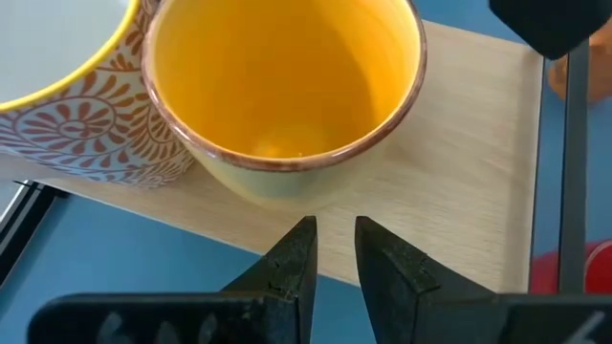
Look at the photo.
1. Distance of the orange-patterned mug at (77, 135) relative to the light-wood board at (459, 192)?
18.8 cm
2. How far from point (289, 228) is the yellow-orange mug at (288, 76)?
8.4 cm
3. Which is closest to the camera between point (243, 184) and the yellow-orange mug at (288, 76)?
point (243, 184)
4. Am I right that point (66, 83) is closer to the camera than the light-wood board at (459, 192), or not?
yes
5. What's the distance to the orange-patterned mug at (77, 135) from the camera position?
10.2 cm
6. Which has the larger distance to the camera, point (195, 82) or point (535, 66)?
point (535, 66)
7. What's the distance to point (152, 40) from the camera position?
9.1 cm
